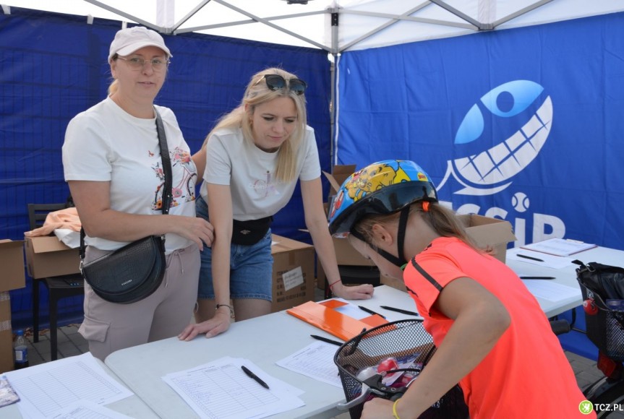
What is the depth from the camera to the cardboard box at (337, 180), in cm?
467.6
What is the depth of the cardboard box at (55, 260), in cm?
342.8
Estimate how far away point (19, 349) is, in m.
3.21
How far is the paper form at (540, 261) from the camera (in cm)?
296.1
